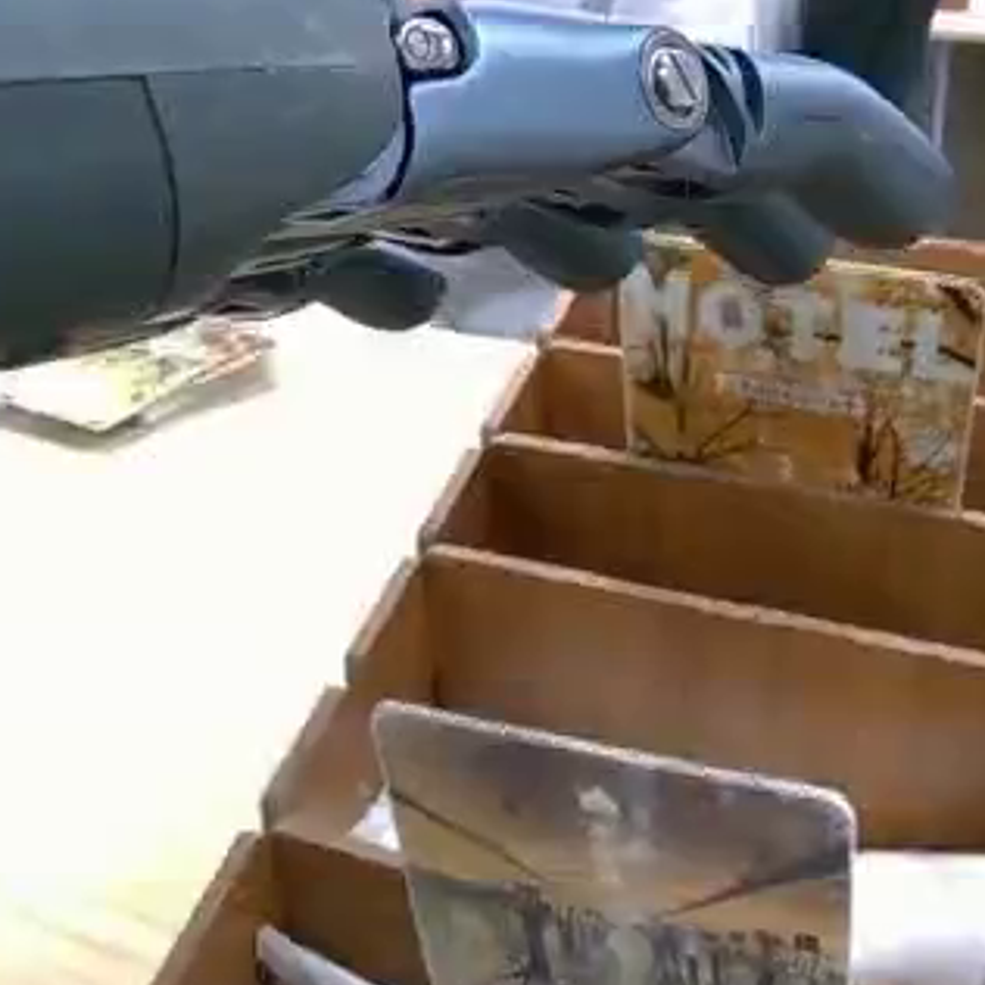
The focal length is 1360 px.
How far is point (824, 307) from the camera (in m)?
0.190
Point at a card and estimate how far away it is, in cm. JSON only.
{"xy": [631, 883], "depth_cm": 14.5}
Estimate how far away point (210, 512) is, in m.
0.477
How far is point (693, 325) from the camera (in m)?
0.201
